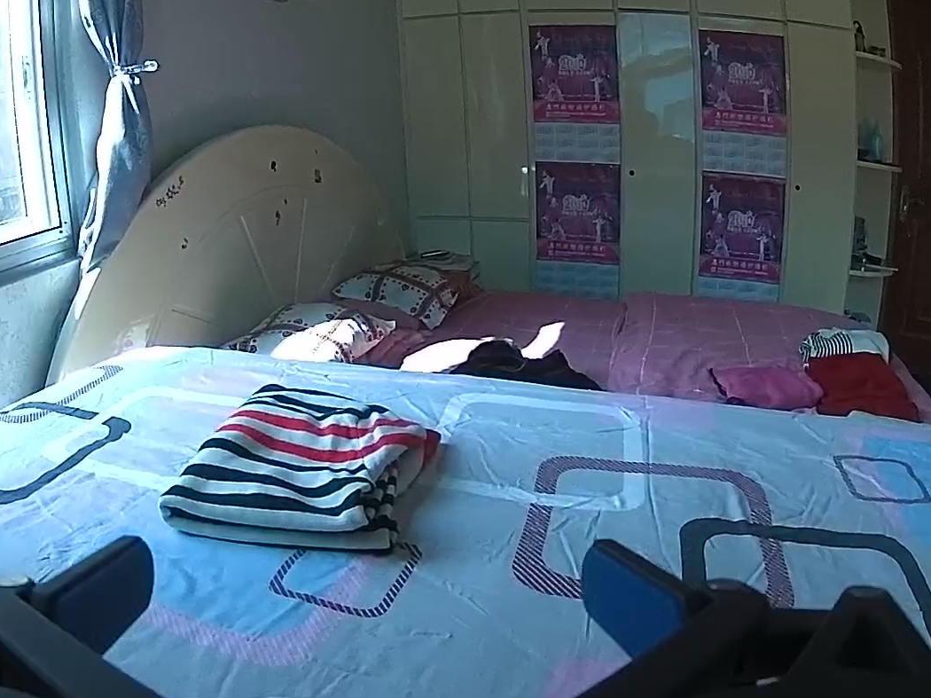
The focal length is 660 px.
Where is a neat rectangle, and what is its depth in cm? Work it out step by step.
Pixel: (304, 470)
Edges: (192, 456), (415, 481)
Span in pixels = sqrt((415 - 192)^2 + (481 - 456)^2) = 224 px
Real span: about 22.4 cm
Distance from the camera = focal length * real span / span in pixels = 660 * 22.4 / 224 = 66.0 cm
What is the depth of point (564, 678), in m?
0.400
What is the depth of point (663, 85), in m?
2.403
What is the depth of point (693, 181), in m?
2.517
